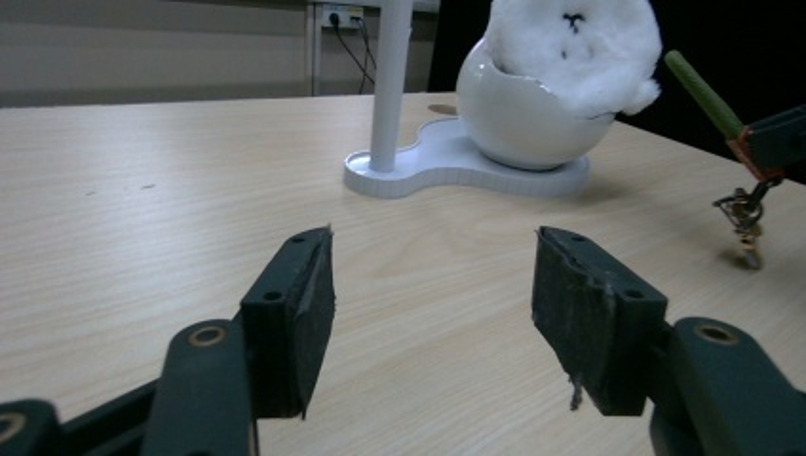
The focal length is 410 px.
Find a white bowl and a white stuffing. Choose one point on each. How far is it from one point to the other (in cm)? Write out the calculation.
White bowl: pixel (525, 130), depth: about 31.5 cm
White stuffing: pixel (578, 42), depth: about 32.5 cm
Difference in the image plane: about 8.5 cm
Depth difference = 32.5 - 31.5 = 1.0 cm
Total distance = sqrt(difference in the image plane^2 + depth difference^2) = sqrt(8.5^2 + 1.0^2) = 8.6 cm
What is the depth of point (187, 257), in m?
0.218
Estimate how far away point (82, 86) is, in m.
1.203
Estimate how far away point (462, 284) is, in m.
0.229
